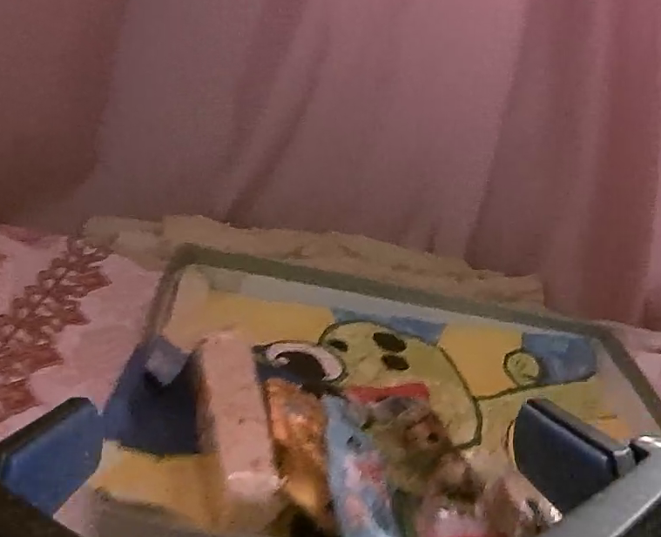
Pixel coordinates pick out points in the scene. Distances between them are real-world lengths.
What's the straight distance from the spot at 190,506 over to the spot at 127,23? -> 0.437 metres
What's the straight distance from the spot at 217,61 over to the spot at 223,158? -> 0.093 metres
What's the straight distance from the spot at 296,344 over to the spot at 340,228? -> 0.231 metres
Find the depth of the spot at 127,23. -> 0.528 metres
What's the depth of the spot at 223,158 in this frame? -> 0.599 metres
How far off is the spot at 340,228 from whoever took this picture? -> 0.645 metres
